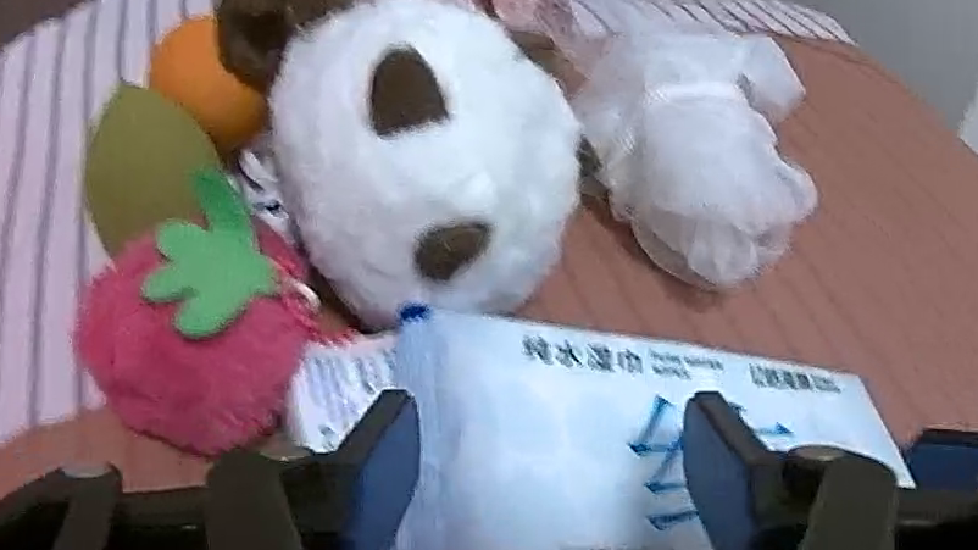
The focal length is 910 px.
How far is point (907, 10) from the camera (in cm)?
68.5
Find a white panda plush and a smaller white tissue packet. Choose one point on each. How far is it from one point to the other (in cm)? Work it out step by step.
White panda plush: at (427, 154), depth ≈ 19.7 cm
Smaller white tissue packet: at (549, 533), depth ≈ 15.2 cm
Difference in the image plane ≈ 7.3 cm
Depth difference = 19.7 - 15.2 = 4.5 cm
Distance = √(difference in the image plane² + depth difference²) = √(7.3² + 4.5²) = 8.6 cm
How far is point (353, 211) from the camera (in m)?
0.200
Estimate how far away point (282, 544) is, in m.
0.080
